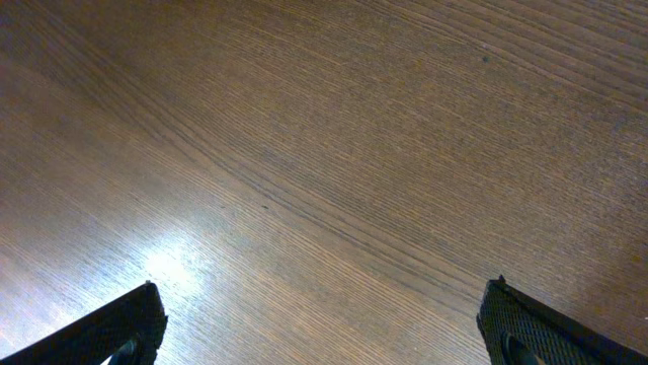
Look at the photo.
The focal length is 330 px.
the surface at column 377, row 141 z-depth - 24.4 centimeters
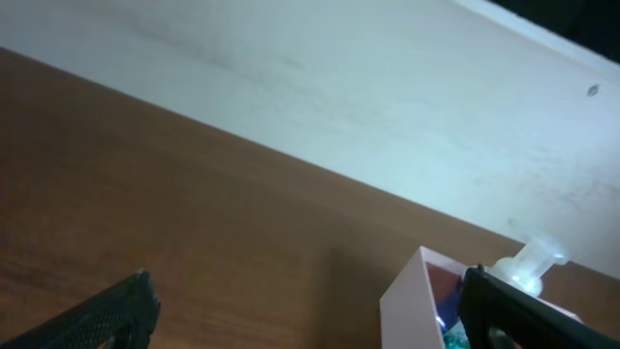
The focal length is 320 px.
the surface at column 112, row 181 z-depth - 37.6 centimeters
